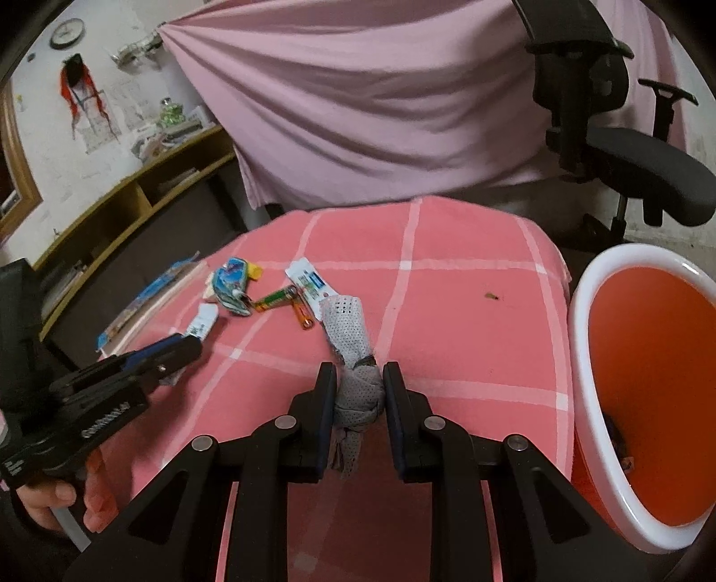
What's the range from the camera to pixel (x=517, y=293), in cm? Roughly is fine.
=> 16cm.
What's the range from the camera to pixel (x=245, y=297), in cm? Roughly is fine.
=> 22cm.
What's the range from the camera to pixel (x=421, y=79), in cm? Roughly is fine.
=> 62cm.
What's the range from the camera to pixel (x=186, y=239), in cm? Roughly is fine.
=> 112cm.
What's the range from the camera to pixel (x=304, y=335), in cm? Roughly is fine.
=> 19cm.
